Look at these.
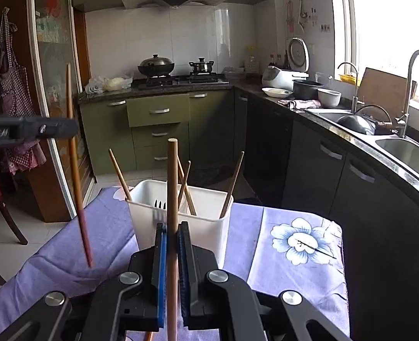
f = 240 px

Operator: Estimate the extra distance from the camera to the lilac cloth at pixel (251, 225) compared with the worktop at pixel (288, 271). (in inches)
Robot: 4.5 in
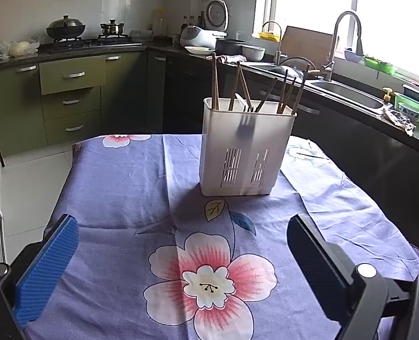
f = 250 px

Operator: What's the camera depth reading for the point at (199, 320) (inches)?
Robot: 9.8 in
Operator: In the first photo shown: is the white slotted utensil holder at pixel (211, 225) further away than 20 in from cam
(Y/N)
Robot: N
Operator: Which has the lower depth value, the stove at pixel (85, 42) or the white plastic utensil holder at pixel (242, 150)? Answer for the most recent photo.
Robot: the white plastic utensil holder
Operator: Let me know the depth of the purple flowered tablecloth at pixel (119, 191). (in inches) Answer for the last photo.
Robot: 16.6 in
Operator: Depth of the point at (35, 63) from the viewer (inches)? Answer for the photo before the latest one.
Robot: 36.8 in
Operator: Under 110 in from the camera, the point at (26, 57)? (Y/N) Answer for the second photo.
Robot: Y
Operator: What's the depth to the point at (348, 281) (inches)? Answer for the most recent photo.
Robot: 2.8 in
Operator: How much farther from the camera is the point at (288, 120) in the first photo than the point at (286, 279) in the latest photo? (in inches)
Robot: 34.2 in
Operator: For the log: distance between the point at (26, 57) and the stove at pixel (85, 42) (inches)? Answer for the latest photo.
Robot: 20.4 in
